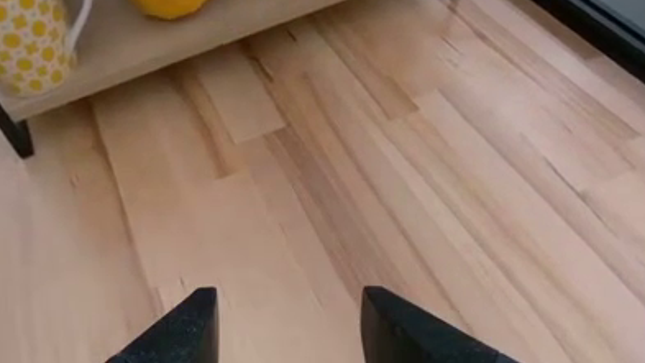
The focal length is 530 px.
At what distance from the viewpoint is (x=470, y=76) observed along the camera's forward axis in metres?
0.446

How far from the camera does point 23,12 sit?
32.2cm

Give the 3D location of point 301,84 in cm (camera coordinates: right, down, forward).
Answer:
(-1.9, -7.8, 44.4)

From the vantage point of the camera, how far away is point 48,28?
0.344 m

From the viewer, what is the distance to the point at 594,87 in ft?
1.435

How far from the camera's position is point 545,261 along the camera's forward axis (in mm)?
340

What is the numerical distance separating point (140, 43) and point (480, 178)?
27.0 centimetres

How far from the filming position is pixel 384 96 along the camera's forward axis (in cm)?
43.4

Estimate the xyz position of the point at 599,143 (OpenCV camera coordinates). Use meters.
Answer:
(0.189, -0.025, 0.401)

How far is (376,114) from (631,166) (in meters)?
0.172

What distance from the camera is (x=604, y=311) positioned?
32.0cm

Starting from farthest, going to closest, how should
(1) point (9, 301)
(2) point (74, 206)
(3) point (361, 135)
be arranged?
(3) point (361, 135), (2) point (74, 206), (1) point (9, 301)

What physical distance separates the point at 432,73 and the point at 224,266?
9.23 inches

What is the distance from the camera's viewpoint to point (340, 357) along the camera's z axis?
300 millimetres

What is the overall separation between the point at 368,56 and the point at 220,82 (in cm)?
12.6

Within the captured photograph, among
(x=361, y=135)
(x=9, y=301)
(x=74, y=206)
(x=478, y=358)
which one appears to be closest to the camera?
(x=478, y=358)

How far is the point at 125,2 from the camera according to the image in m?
0.443

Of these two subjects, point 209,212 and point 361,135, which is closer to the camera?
point 209,212

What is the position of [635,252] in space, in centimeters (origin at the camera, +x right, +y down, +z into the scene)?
(18.5, 4.3, 34.5)

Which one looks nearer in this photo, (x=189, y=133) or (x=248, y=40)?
(x=189, y=133)

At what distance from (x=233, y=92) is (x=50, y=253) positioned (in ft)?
0.630

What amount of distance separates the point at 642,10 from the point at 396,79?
175.0 centimetres

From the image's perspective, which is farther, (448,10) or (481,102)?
(448,10)
